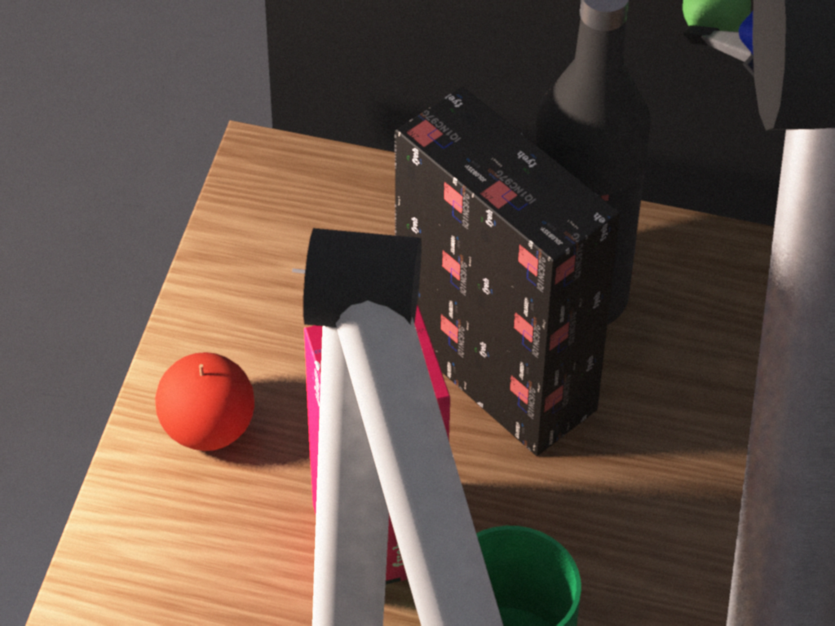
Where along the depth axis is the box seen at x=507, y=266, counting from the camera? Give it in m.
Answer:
1.57
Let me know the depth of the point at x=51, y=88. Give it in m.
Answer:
3.10
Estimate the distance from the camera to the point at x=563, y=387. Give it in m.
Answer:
1.65
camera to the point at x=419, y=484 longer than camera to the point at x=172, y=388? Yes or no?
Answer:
No.
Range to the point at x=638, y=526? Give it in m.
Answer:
1.65
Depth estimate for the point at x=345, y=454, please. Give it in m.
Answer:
1.33
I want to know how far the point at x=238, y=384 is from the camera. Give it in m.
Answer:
1.66
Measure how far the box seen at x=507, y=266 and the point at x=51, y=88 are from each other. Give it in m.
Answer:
1.64
